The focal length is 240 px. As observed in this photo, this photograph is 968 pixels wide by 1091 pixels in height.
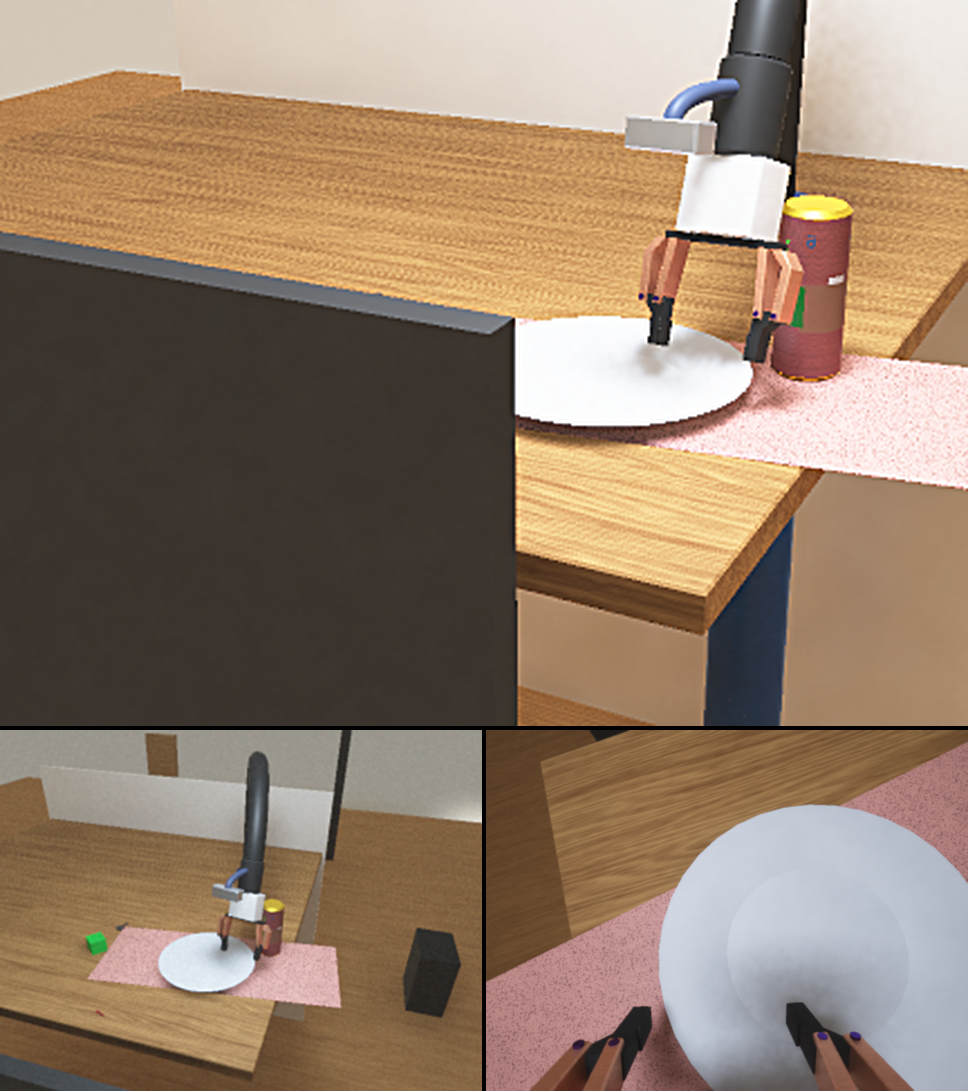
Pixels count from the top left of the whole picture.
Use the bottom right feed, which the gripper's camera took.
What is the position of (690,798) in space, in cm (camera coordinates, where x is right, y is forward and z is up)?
(-3.2, 21.5, 9.9)

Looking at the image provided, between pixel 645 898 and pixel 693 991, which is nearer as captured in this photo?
pixel 693 991

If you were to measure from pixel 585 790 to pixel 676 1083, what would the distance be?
0.258 meters

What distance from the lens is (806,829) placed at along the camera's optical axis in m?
0.186

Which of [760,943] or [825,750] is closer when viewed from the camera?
[760,943]

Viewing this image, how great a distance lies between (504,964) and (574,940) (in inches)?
51.74

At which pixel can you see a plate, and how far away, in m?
(820,945), 0.175 m

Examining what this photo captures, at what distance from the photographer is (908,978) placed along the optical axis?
0.165 m

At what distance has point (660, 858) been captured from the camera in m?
0.205

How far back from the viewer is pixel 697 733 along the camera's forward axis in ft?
0.754

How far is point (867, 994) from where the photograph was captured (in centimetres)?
16.5

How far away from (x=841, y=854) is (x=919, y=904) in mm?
63

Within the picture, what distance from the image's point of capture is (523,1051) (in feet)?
0.588

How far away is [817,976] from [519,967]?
0.231m

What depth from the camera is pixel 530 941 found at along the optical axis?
1135 mm

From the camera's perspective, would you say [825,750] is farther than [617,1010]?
Yes

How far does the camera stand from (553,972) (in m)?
0.190

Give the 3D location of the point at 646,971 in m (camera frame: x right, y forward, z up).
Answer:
(-0.062, 0.185, -0.047)
